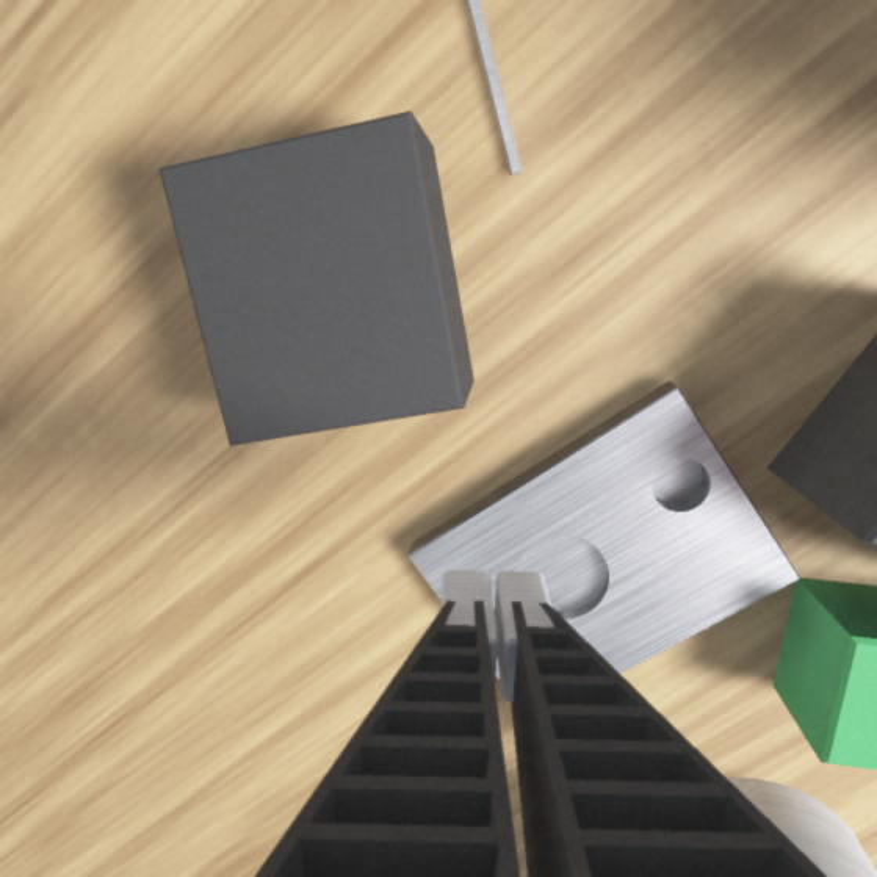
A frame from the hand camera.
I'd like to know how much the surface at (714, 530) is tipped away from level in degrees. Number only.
0

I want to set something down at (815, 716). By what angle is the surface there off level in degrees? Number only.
90

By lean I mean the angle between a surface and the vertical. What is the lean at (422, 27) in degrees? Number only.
90

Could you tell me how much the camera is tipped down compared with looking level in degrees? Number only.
75

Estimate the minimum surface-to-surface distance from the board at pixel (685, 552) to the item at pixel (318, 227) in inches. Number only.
1

